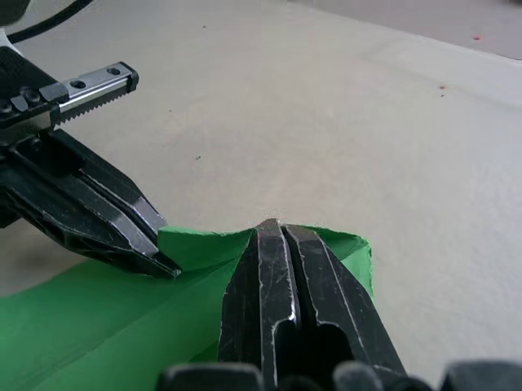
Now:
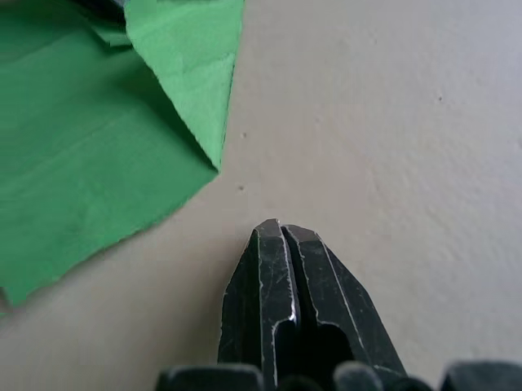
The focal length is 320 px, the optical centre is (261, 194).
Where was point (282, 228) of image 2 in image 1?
on the gripper
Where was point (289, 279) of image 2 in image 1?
on the gripper
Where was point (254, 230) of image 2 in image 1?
on the gripper
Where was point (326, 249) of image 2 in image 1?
on the gripper
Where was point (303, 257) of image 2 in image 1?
on the gripper
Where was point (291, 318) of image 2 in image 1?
on the gripper
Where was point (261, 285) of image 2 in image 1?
on the gripper
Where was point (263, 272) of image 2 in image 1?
on the gripper
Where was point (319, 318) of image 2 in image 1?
on the gripper
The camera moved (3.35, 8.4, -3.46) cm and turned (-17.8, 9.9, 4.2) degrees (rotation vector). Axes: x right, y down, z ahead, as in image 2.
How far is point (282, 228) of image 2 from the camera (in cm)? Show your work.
Same point in image 1: it moves with the camera, so can't triangulate
Depth ≈ 9.3 cm
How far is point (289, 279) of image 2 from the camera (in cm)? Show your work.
Same point in image 1: it moves with the camera, so can't triangulate
Depth ≈ 6.7 cm
